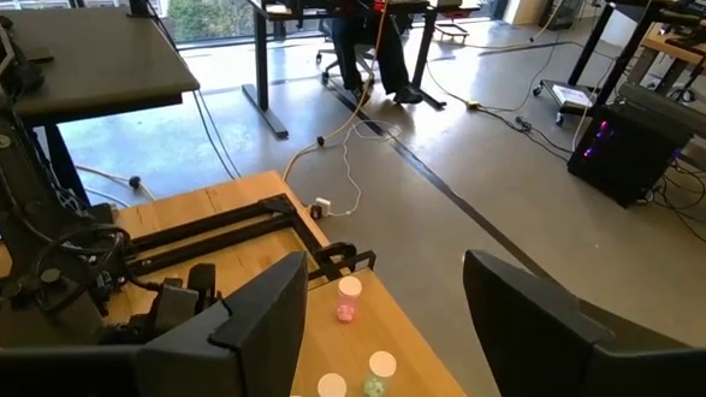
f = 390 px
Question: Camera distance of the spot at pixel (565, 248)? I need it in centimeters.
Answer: 207.9 cm

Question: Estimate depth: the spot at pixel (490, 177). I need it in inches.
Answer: 98.7 in

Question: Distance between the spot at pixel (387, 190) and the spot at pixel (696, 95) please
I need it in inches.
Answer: 109.5 in

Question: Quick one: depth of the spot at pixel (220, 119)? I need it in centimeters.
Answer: 269.1 cm

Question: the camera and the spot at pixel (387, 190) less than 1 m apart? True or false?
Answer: False

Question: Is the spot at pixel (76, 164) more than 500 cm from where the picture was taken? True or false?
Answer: False

